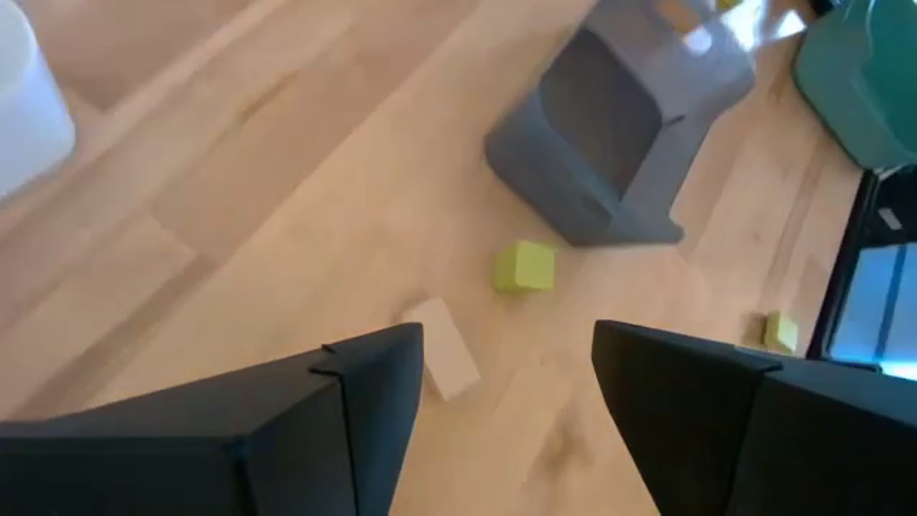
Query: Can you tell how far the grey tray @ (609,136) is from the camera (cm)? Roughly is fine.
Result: 40 centimeters
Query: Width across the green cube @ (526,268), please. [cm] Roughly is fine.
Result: 4 centimeters
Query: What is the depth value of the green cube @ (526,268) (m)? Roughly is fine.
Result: 0.31 meters
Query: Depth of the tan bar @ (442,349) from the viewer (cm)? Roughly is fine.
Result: 30 centimeters
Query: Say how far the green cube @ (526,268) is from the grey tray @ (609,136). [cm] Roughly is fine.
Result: 16 centimeters
